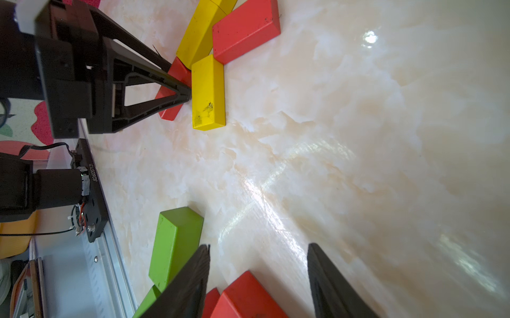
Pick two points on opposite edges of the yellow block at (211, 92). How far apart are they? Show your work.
Real size ≈ 3.3 cm
Edge pixels: (191, 93), (224, 92)
Apparent size = √((224 − 191)² + (93 − 92)²) = 33 px
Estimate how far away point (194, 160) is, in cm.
18.9
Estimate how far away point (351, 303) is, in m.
0.06
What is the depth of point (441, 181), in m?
0.09
